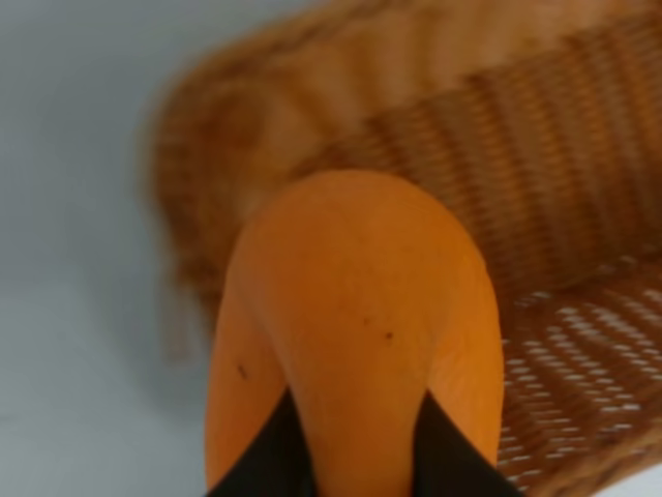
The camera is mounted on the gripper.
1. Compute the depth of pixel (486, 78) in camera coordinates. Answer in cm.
29.6 cm.
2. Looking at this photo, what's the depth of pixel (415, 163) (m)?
0.299 m.
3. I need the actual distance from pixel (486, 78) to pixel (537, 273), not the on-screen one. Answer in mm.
99 mm.
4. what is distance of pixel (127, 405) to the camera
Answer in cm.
10.6 cm.
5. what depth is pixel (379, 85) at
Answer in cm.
29.2 cm.
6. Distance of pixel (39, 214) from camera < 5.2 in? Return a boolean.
False
